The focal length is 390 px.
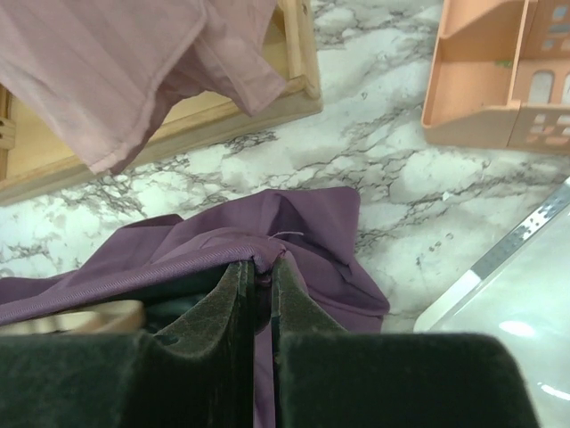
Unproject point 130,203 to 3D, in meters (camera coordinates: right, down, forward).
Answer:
(-0.207, -0.014, 0.513)

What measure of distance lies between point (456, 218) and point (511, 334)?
10.5 centimetres

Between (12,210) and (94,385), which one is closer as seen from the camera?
(94,385)

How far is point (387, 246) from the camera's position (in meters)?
0.368

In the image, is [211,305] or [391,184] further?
[391,184]

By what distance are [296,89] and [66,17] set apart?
0.256 meters

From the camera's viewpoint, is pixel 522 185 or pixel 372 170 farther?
pixel 372 170

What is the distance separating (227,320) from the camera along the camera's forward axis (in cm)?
8.5

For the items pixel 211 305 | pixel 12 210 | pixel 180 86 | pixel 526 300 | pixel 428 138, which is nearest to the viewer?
pixel 211 305

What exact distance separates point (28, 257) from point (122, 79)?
553mm

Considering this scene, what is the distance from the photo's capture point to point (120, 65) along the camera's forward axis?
0.515 ft

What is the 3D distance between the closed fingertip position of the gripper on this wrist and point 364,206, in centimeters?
25.1

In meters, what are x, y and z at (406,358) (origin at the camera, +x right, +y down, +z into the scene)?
(0.010, 0.012, 0.032)

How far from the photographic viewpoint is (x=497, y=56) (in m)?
0.345

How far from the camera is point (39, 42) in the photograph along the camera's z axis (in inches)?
5.12

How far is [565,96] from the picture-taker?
12.81 inches

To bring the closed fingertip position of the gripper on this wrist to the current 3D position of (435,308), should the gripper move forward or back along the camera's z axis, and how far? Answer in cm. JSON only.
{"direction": "forward", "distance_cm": 12.0}

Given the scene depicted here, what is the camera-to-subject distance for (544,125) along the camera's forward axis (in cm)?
27.8

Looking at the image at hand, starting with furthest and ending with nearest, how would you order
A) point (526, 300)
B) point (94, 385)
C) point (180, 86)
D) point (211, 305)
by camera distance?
point (526, 300)
point (180, 86)
point (211, 305)
point (94, 385)

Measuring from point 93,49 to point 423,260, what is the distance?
1.003 feet

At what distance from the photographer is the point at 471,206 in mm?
343

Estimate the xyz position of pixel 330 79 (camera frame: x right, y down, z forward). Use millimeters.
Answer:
(50, -145, 420)

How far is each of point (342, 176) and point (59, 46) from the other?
29.7 cm

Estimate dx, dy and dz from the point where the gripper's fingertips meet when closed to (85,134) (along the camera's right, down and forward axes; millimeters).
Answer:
(-72, -51, 2)

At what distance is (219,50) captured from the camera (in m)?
0.227

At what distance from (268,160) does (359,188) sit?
110 mm

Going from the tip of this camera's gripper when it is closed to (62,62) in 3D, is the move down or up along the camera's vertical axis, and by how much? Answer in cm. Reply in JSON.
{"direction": "up", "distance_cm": 7.4}
